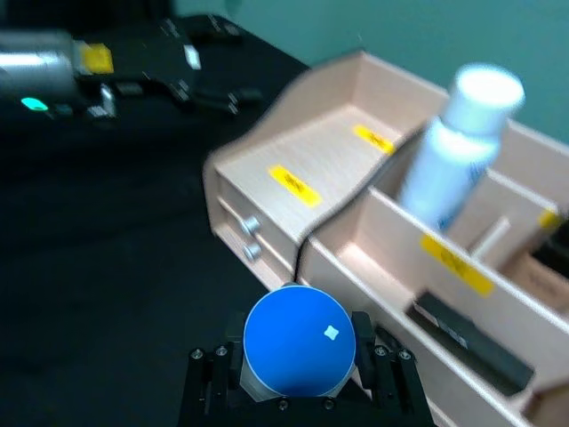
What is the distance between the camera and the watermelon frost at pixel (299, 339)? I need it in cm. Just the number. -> 14.8
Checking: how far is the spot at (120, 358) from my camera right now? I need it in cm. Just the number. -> 26.2
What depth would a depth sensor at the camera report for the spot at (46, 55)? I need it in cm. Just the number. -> 26.3
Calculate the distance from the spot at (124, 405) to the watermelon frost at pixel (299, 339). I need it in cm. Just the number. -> 16.9
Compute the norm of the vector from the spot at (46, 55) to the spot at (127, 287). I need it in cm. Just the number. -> 19.3
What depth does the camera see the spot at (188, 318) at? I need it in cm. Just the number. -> 28.6
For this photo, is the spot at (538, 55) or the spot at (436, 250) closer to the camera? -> spot at (436, 250)
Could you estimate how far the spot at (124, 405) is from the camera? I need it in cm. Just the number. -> 24.1
